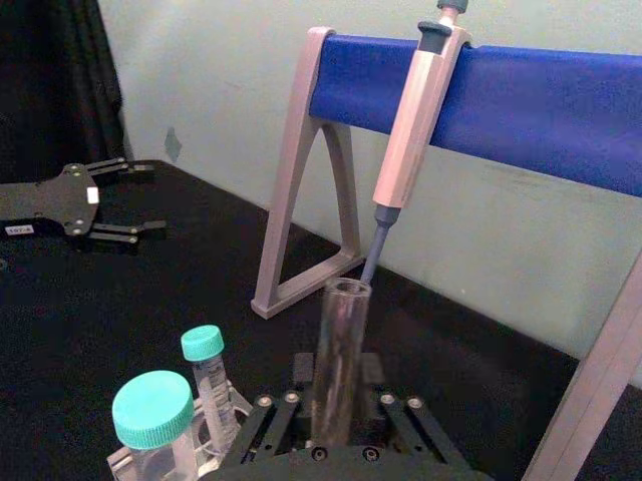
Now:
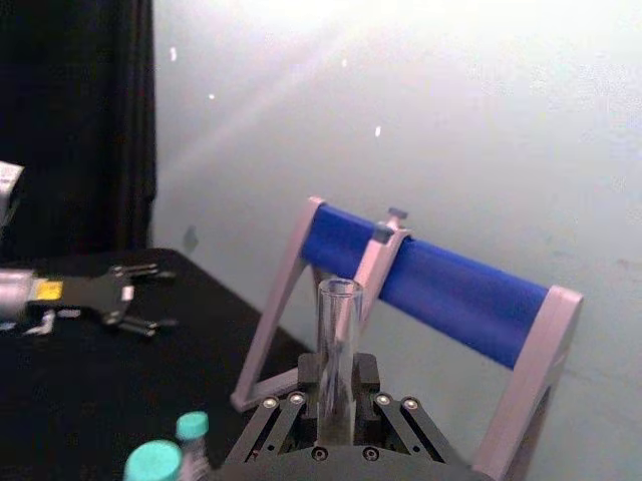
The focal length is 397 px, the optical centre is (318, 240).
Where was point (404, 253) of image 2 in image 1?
[465, 67]
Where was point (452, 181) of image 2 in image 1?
out of view
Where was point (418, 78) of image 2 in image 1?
out of view
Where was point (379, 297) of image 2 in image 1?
[431, 142]
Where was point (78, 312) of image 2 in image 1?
[29, 227]
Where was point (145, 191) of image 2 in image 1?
[108, 96]
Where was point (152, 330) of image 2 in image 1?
[135, 236]
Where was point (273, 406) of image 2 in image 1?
on the gripper
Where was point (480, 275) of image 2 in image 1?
[599, 70]
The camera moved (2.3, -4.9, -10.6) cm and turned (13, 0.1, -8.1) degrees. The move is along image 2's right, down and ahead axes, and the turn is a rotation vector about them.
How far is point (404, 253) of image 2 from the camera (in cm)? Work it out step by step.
Match in image 1: (465, 67)
Lens distortion: small
Corrected for the turn = (465, 67) rotated by (-13, -0.1, 8.1) degrees = (470, 186)
Disparity in y = 186 − 253 = -67 px
Pixels from centre = 186 − 240 = -54 px
Depth = (focal length × move down − pixels from centre × move ahead) ÷ disparity = (397 × (-4.9) − (-54) × (-10.6)) ÷ (-67) = (-1945.3 − 572.4) ÷ (-67) = -2517.7 ÷ (-67) = 37.6 cm
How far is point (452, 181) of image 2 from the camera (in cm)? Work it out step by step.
Match in image 1: out of view, so can't triangulate
Depth ≈ 46.1 cm
